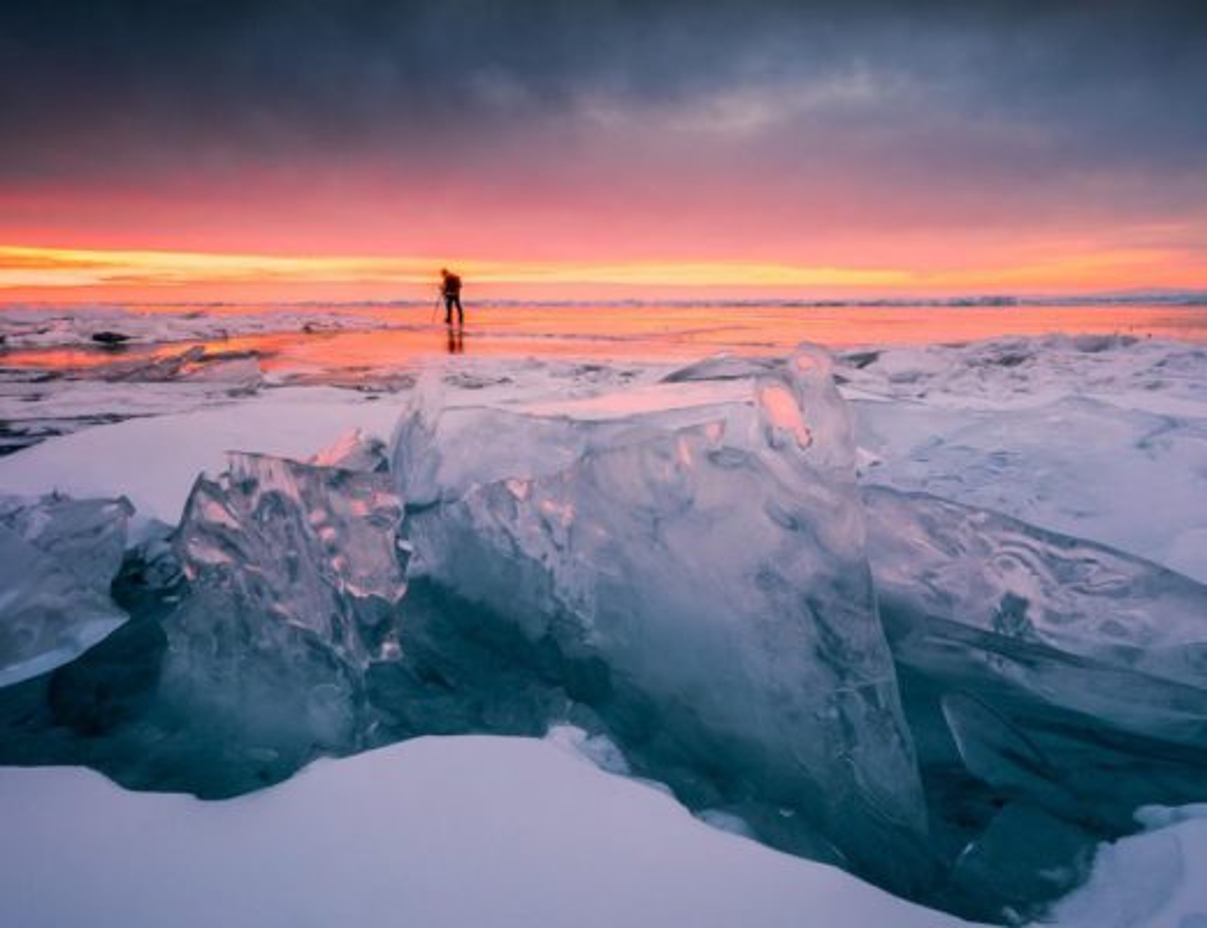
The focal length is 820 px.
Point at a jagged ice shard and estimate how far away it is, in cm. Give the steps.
Pixel: (688, 583)
Endpoints: (423, 402), (920, 792)
Size in pixels = √((920 − 423)² + (792 − 402)²) = 632 px
True size ≈ 115.0 cm
Depth = focal length × true size / size in pixels = 820 × 115.0 / 632 = 149.2 cm
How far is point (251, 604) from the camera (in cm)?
155.4
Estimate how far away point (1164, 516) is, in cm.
196.9
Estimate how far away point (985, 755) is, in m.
1.373
